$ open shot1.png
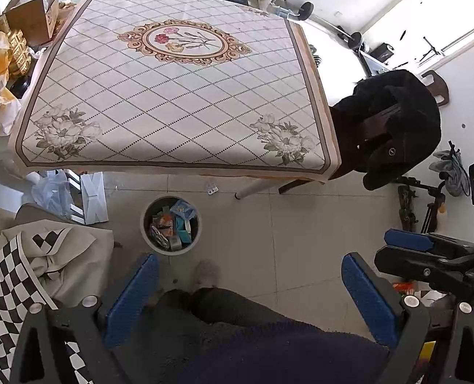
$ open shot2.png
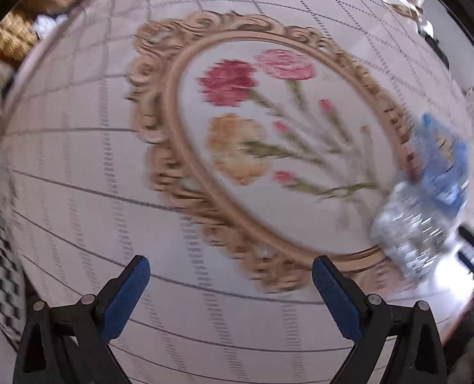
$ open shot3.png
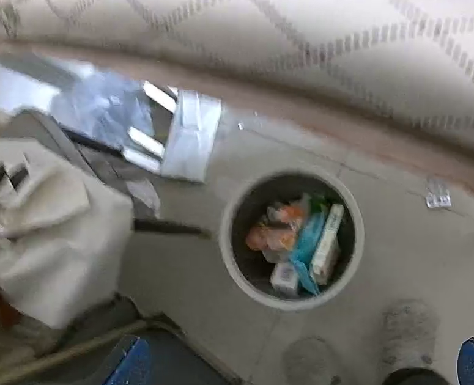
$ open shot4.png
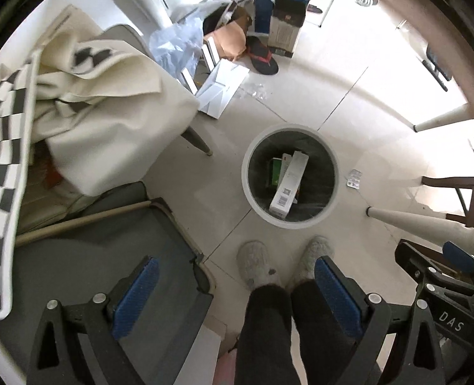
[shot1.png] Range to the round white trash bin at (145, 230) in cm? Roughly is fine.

It's 81 centimeters away.

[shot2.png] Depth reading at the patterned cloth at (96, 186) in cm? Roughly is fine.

I'd say 14 centimeters.

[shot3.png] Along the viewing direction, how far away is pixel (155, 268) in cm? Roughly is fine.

It's roughly 100 centimeters from the lens.

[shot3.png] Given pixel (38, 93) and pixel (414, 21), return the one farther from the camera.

Pixel (38, 93) is further.

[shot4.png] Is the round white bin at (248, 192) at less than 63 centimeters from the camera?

Yes

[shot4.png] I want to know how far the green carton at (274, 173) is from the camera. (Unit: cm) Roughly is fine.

It's 57 centimeters away.

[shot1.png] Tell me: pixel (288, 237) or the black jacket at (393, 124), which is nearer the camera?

I'd say the black jacket at (393, 124).

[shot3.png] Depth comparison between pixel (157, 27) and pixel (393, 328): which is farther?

I think pixel (393, 328).

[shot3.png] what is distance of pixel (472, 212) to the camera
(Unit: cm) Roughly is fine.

About 75 centimeters from the camera.

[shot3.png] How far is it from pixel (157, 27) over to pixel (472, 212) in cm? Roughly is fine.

They're about 81 centimeters apart.

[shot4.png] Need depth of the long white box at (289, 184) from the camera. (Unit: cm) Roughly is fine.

It's roughly 48 centimeters from the lens.

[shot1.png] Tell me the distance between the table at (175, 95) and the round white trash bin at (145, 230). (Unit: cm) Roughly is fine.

Estimated: 55 centimeters.

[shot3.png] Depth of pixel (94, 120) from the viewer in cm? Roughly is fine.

Its depth is about 92 centimeters.

